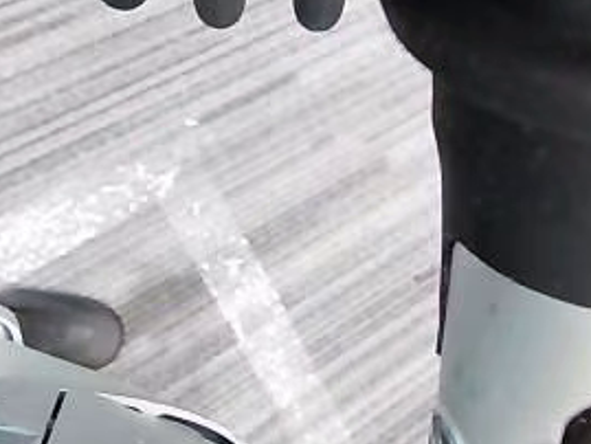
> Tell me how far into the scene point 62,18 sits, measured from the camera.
Its depth is about 529 mm.
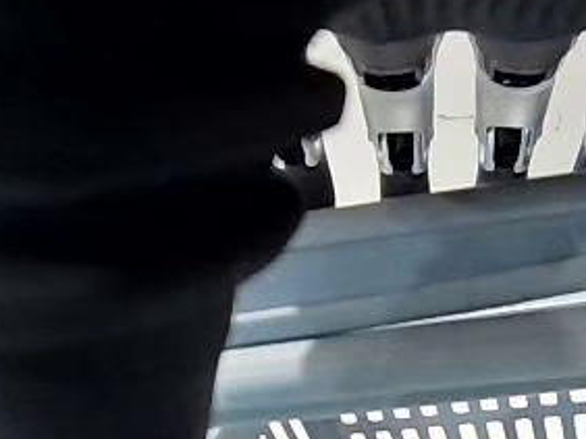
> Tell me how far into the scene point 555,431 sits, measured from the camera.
Its depth is about 327 mm.
